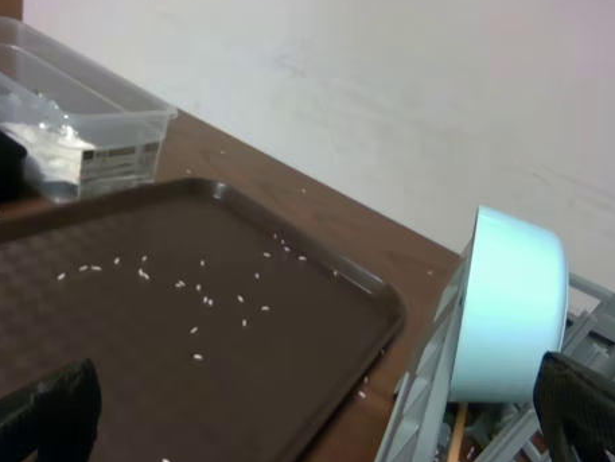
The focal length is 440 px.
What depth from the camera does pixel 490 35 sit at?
1.708ft

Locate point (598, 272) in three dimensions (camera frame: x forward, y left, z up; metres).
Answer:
(0.539, -0.365, -0.052)

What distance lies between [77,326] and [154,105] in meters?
0.269

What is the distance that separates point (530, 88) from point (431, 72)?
0.122 metres

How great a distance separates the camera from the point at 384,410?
32.7cm

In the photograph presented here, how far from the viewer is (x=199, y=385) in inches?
11.61

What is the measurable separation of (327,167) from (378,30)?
20.6cm

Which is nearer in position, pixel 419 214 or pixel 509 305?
pixel 509 305

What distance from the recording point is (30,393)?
0.247ft

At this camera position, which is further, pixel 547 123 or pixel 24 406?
pixel 547 123

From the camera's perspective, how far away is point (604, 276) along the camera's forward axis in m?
0.536

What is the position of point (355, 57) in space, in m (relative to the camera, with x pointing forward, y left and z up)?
(0.606, -0.068, 0.241)

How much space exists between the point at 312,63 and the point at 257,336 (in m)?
0.440

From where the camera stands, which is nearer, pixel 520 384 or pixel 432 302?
pixel 520 384

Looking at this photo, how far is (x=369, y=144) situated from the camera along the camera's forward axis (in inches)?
25.00

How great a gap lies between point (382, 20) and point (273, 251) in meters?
0.347

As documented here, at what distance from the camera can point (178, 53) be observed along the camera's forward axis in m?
0.751

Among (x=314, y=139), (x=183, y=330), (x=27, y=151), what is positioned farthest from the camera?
(x=314, y=139)

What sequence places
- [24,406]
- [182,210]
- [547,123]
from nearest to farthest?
[24,406] → [182,210] → [547,123]

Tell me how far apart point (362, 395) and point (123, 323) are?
0.187 meters

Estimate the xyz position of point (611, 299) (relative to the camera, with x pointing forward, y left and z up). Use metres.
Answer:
(0.399, -0.283, -0.064)

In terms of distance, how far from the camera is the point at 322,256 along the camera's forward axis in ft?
1.584

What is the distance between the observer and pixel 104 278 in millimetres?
354
